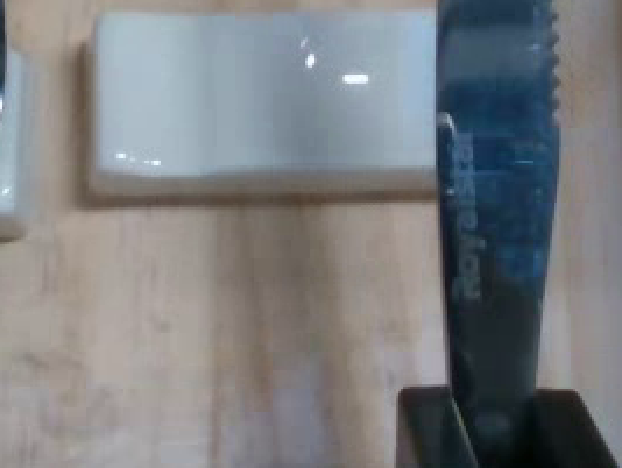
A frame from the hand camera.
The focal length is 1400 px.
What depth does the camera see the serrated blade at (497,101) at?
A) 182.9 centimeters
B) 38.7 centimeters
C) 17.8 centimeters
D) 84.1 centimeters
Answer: C
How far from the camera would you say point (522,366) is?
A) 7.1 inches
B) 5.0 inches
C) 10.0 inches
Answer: A
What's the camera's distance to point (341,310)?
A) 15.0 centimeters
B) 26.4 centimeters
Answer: B
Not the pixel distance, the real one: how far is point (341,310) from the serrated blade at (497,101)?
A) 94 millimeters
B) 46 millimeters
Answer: A
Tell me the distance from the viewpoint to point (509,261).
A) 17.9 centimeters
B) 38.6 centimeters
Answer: A
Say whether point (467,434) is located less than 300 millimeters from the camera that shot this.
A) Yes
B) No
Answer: A
